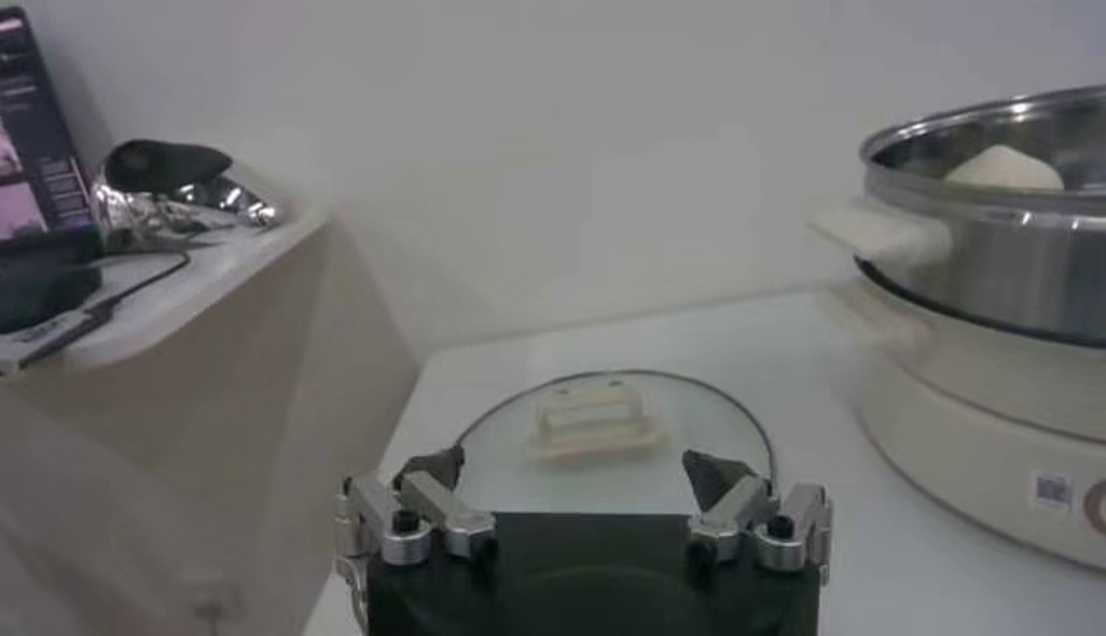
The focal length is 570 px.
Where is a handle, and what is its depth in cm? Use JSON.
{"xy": [885, 235], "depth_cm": 31.5}
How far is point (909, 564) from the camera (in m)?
0.345
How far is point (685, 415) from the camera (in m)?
0.515
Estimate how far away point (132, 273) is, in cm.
51.3
